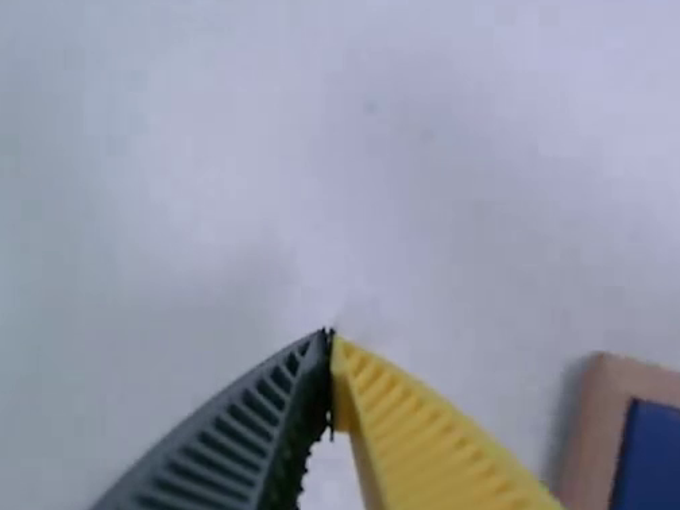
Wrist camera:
Operator: Estimate depth: pixel (460, 301). I need it in m. Number only.
Robot: 0.166
Operator: Given pixel (103, 192) and pixel (656, 383), return the one closer to the camera.
Robot: pixel (656, 383)
Operator: Tell me how far it is between pixel (103, 192) and pixel (401, 122). I need it in m. Number only.
Robot: 0.090
Operator: How far into the scene is pixel (592, 135), counting from the camera, in m? Number only.
Robot: 0.178
Operator: Depth to pixel (73, 123), please. I need it in m. Number only.
Robot: 0.189
Operator: Let me know the depth of pixel (536, 109). I need it in m. Number only.
Robot: 0.181
Operator: Say the depth of pixel (401, 122). I need it in m. Number only.
Robot: 0.183
